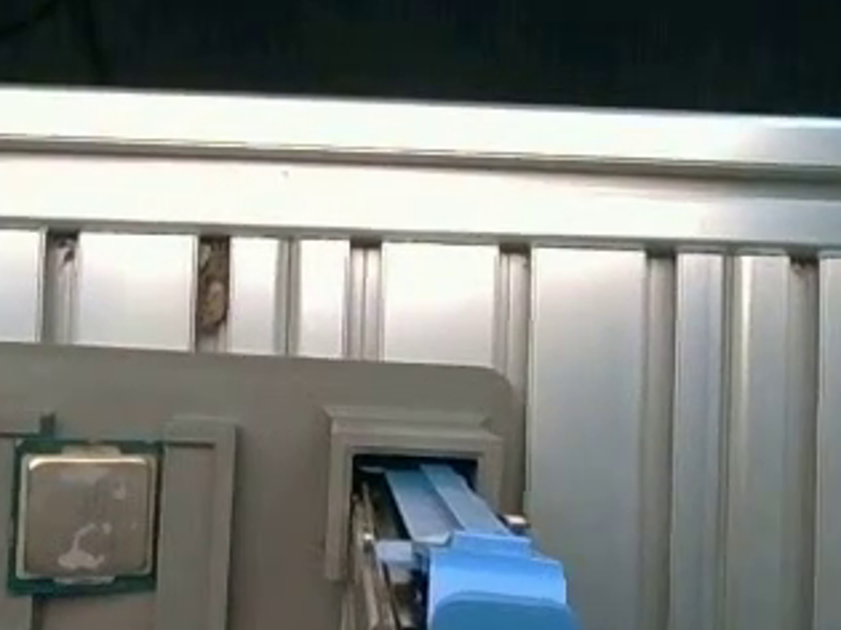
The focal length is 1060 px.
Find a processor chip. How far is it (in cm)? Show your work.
Pixel: (84, 492)
Endpoints: (82, 588), (88, 444)
Span in pixels = √((88 − 82)² + (588 − 444)²) = 144 px
True span ≈ 3.6 cm
Distance from the camera = focal length × true span / span in pixels = 1060 × 3.6 / 144 = 26.5 cm
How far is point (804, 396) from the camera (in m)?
0.286
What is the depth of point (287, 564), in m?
0.263
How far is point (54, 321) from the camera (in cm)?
27.6
